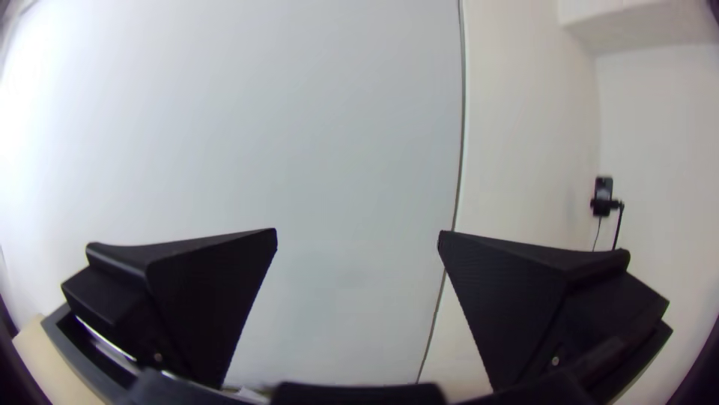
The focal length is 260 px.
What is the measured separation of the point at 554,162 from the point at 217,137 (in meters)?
0.895

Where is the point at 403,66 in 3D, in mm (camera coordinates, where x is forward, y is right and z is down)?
(523, 98, -228)

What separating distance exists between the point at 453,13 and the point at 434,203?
0.495m

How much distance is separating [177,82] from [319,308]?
1.853 ft

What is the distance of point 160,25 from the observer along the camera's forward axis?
14.51 inches

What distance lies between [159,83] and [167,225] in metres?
0.288

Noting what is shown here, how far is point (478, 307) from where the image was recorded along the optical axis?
0.238 ft

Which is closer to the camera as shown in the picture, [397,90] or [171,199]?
[171,199]

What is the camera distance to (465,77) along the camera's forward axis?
0.565m

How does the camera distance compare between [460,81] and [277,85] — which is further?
[460,81]

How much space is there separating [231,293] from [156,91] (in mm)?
525

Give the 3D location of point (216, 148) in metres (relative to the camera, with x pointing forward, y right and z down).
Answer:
(0.432, -0.266, -0.043)

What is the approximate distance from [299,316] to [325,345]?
0.385 feet

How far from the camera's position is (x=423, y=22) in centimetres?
53.0

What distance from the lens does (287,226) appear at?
1.567ft

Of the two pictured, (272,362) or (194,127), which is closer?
(194,127)

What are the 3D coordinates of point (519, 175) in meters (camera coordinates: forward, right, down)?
(0.595, 0.433, 0.011)

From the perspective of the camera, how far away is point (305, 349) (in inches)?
20.05

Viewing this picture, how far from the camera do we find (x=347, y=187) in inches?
19.93

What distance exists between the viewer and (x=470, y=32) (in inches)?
20.78

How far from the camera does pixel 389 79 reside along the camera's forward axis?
516 mm
